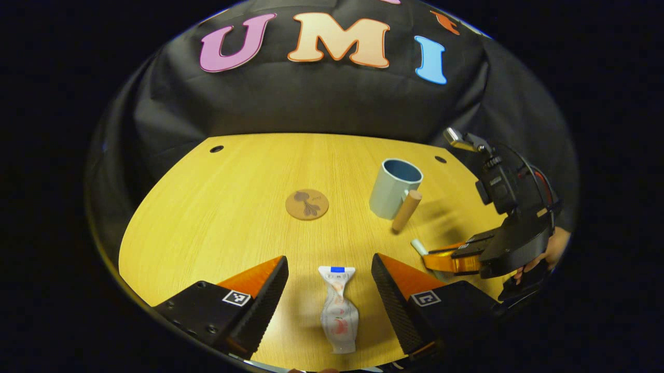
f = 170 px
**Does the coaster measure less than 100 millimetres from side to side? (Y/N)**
Y

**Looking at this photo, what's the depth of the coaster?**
Measured from the camera, the coaster is 293 millimetres away.

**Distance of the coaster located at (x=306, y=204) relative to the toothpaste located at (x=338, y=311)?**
Straight-line distance, the toothpaste to the coaster: 207 millimetres.

